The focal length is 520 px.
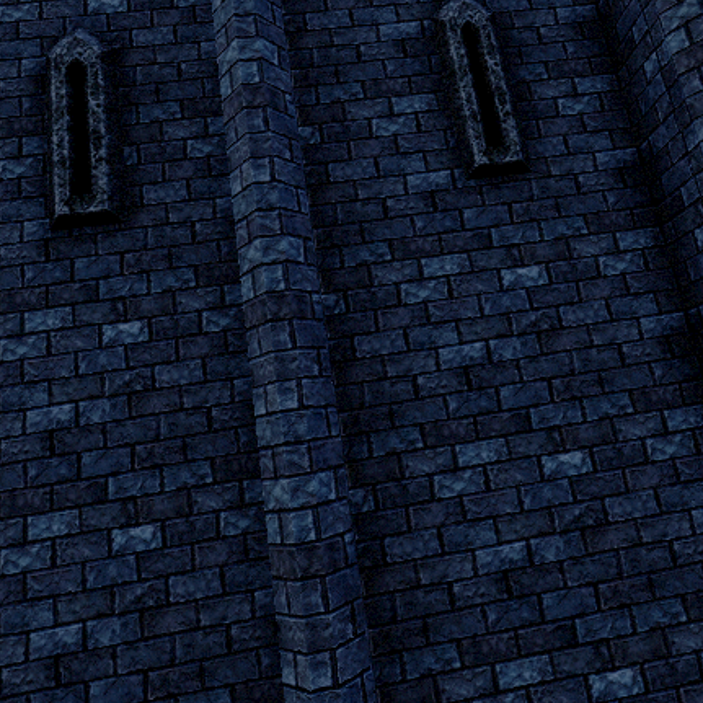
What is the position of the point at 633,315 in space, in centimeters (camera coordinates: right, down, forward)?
(231, -30, 408)

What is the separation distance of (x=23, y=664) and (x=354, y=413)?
2741 millimetres

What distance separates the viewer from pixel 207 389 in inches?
159

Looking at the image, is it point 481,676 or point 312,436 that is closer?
point 312,436

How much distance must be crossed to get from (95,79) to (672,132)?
4.73 metres

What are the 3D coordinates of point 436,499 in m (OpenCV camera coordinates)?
(0.64, 1.09, 3.88)

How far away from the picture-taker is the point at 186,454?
3.97 m

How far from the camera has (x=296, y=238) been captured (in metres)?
3.43

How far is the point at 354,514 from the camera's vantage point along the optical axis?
152 inches

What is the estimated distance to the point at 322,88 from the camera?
176 inches

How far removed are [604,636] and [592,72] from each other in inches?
182

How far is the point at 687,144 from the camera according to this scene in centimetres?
376

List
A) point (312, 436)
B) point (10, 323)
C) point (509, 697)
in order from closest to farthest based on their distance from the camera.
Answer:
1. point (312, 436)
2. point (509, 697)
3. point (10, 323)

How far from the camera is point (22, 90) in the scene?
449 centimetres

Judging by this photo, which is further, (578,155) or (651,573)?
(578,155)

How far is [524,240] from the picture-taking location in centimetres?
420

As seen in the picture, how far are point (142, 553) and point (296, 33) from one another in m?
4.42

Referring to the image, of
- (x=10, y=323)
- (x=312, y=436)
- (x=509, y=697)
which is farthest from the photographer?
(x=10, y=323)

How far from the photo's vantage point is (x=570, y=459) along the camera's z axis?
391cm

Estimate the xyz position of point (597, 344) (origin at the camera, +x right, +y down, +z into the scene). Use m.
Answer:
(1.98, -0.06, 4.04)

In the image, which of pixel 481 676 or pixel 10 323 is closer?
pixel 481 676

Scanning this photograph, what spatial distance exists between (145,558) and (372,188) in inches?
129

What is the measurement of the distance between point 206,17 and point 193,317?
2.75m
